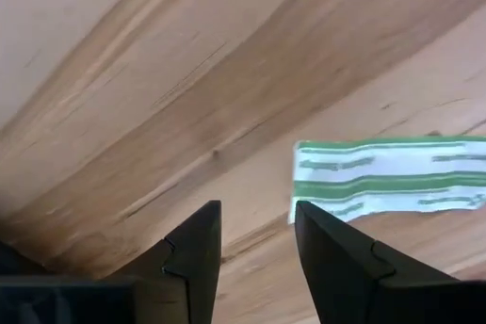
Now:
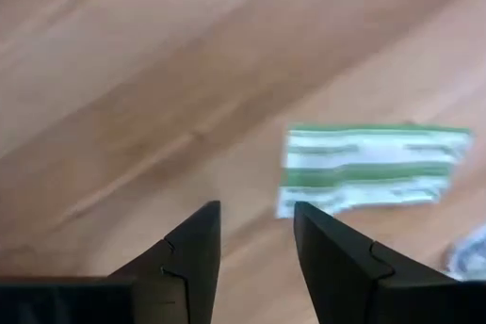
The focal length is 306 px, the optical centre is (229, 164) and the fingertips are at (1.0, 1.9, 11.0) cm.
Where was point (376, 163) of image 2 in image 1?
[400, 175]
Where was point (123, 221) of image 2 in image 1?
[163, 220]
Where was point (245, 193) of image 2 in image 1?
[260, 202]
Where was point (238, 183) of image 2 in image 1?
[254, 193]
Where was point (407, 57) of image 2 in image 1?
[424, 72]
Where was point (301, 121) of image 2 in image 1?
[310, 139]
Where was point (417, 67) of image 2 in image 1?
[439, 80]
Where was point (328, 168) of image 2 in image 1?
[342, 180]
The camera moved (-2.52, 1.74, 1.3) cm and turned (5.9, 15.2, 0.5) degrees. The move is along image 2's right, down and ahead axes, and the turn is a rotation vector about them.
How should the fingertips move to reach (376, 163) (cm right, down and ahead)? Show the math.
Same point in image 1: (400, 175)
Lens distortion: small
With the camera's turn undone = (400, 175) rotated by (-5.9, -15.2, -0.5) degrees = (306, 203)
Parallax in x = 306 - 376 = -70 px
Pixels from centre = 306 - 229 = 77 px
Depth = (focal length * move right - pixels from centre * move ahead) / parallax = (306 * (-2.52) - 77 * 1.3) / (-70) = (-771.12 - 100.1) / (-70) = -871.22 / (-70) = 12.4 cm
Right of the camera = (x - centre x) * depth / focal length = (376 - 229) * 12.4 / 306 = 6.0 cm
Down from the camera = (y - centre y) * depth / focal length = (163 - 164) * 12.4 / 306 = 0.0 cm
From the fingertips = (right, down, depth) - fingertips = (6.0, 0.0, 12.4) - (1.0, 1.9, 11.0) = (5.0, -1.9, 1.4) cm
Between the fingers? no
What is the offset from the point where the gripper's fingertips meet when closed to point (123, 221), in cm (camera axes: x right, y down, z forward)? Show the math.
Same point in image 1: (163, 220)
Lens distortion: small
With the camera's turn undone = (163, 220) rotated by (-5.9, -15.2, -0.5) degrees = (68, 262)
Parallax in x = 68 - 123 = -55 px
Pixels from centre = 68 - 229 = -161 px
Depth = (focal length * move right - pixels from centre * move ahead) / parallax = (306 * (-2.52) - (-161) * 1.3) / (-55) = (-771.12 - (-209.3)) / (-55) = -561.82 / (-55) = 10.2 cm
Right of the camera = (x - centre x) * depth / focal length = (123 - 229) * 10.2 / 306 = -3.5 cm
Down from the camera = (y - centre y) * depth / focal length = (221 - 164) * 10.2 / 306 = 1.9 cm
From the fingertips = (right, down, depth) - fingertips = (-3.5, 1.9, 10.2) - (1.0, 1.9, 11.0) = (-4.5, 0.0, -0.8) cm
Between the fingers? maybe
